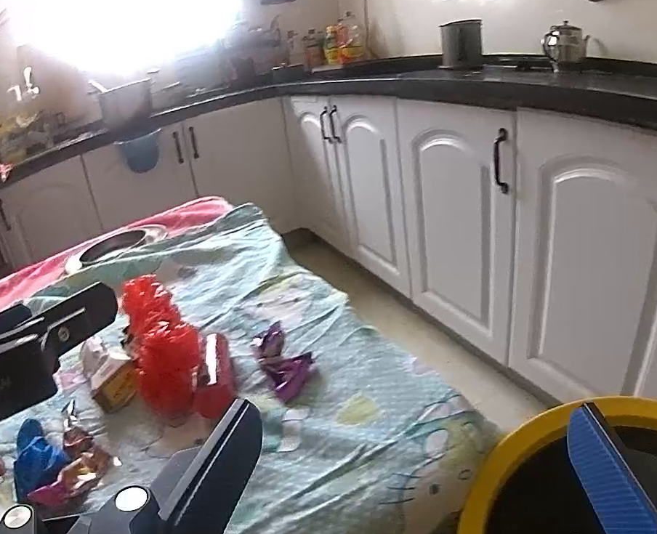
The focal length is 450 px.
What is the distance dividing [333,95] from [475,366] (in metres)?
0.91

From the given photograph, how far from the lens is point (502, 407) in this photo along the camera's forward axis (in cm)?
95.8

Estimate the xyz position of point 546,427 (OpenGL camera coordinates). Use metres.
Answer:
(0.172, -0.130, -0.311)

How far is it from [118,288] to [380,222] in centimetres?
89.1

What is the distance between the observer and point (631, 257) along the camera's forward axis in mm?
569

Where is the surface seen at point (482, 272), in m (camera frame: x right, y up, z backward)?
(0.338, -0.010, -0.944)

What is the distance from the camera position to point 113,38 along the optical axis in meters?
1.81

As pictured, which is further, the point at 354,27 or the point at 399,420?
the point at 354,27

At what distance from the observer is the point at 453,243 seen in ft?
3.31

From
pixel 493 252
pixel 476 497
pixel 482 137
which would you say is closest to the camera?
pixel 476 497

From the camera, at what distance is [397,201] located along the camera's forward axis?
118.5 cm

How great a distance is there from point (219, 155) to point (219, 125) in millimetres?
118

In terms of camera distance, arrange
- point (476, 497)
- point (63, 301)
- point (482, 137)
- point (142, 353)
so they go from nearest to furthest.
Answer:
point (63, 301) → point (476, 497) → point (142, 353) → point (482, 137)

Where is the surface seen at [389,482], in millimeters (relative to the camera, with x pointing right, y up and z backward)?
(34, -135, -255)

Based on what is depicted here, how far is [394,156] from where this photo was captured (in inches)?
44.07

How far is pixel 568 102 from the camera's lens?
577 millimetres

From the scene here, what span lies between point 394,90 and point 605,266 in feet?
2.10

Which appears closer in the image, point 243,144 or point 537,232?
point 537,232

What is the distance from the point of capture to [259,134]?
1.74 meters

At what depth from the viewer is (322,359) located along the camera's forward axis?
0.38 metres

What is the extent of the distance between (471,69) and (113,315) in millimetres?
1233

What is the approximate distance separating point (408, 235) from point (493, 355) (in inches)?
15.65

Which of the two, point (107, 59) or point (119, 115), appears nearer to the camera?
point (119, 115)
